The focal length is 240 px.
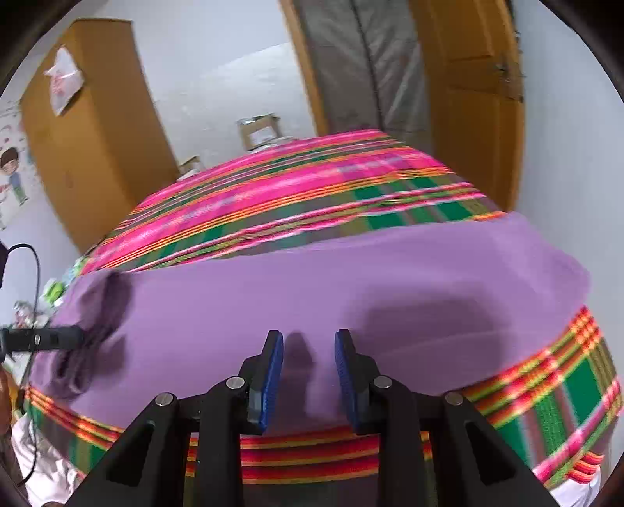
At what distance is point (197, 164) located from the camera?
1.313 m

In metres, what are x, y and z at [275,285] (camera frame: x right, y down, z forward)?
(-0.024, 0.009, 0.170)

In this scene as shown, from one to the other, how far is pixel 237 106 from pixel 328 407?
1.508m

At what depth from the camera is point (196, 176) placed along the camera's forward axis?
615 millimetres

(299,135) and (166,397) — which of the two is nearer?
(166,397)

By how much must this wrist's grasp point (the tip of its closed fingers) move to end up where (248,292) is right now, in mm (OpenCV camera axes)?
(-45, -22, 41)

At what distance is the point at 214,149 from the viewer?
1297 millimetres

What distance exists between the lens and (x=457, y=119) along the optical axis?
3.057ft

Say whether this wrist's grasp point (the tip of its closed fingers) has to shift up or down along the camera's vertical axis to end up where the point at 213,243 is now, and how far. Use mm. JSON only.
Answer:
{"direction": "up", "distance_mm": 72}

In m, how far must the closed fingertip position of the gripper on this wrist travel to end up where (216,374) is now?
0.065

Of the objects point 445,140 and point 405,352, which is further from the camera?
point 445,140

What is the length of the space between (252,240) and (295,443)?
7.91 inches

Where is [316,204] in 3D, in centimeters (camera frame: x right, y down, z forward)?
(0.8, -8.1, 27.7)

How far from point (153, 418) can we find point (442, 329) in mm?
148

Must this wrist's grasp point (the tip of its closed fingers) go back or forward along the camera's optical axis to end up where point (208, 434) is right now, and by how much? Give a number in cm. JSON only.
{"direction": "back", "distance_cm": 7.8}

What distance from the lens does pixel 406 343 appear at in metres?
0.125

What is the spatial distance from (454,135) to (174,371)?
1.551m

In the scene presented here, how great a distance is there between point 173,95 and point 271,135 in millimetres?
737

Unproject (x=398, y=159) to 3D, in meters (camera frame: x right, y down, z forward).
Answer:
(0.147, -0.186, 0.344)

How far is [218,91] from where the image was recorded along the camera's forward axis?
1.038m

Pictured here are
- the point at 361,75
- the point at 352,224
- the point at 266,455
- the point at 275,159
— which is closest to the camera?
the point at 266,455

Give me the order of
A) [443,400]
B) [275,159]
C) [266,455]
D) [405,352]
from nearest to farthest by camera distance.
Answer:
[443,400] → [266,455] → [405,352] → [275,159]

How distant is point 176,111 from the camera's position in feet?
3.555

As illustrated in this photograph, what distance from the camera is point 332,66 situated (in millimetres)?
1067

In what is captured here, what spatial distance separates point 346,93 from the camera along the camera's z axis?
1.199 meters

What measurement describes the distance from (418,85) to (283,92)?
95.1cm

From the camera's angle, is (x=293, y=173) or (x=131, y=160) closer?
(x=293, y=173)
